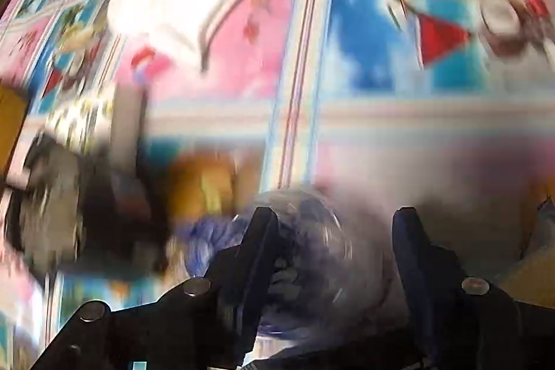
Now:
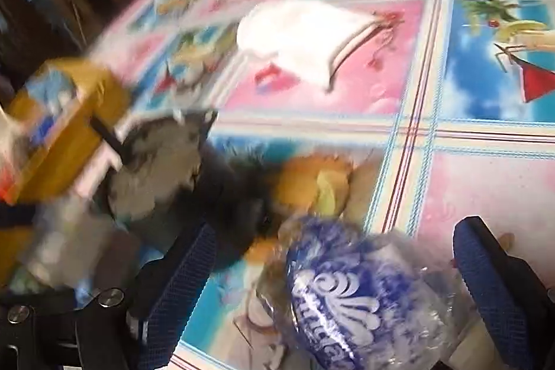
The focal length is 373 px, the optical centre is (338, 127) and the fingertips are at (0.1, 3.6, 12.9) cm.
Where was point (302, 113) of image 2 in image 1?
[179, 104]
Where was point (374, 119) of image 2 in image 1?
[251, 104]
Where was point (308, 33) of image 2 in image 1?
[176, 5]
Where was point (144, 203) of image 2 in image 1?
[42, 245]
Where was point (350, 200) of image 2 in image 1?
[236, 209]
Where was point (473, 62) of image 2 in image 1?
[360, 17]
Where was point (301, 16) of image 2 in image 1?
out of view
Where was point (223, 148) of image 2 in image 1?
[109, 157]
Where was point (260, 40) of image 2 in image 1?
[130, 21]
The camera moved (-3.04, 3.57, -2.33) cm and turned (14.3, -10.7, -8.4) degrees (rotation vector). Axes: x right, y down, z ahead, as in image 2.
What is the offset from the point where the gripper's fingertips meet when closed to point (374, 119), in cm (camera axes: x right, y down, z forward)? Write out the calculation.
Match in image 1: (251, 104)
Lens distortion: small
Corrected for the turn = (251, 104) rotated by (-14.3, 10.7, 8.4) degrees = (319, 190)
Shift in y = 190 - 119 = 71 px
Pixels from centre = 190 - 127 = 63 px
Depth = (focal length * move down - pixels from centre * move ahead) / shift = (373 * 3.57 - 63 * (-2.33)) / 71 = (1331.61 - (-146.79)) / 71 = 1478.4 / 71 = 20.8 cm
Right of the camera = (x - centre x) * depth / focal length = (374 - 338) * 20.8 / 373 = 2.0 cm
Down from the camera = (y - centre y) * depth / focal length = (119 - 127) * 20.8 / 373 = -0.4 cm
From the fingertips = (right, down, depth) - fingertips = (2.0, -0.4, 20.8) - (0.1, 3.6, 12.9) = (1.9, -4.0, 7.9) cm
Would closing now pinch that exact spot? no
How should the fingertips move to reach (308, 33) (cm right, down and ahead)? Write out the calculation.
Match in image 1: (176, 5)
Lens distortion: too large to triangulate
Estimated depth: about 27.3 cm
Right of the camera: about -2.2 cm
Down from the camera: about -7.1 cm
From the fingertips = (right, down, depth) - fingertips = (-2.2, -7.1, 27.3) - (0.1, 3.6, 12.9) = (-2.3, -10.7, 14.4) cm
Would closing now pinch that exact spot? no
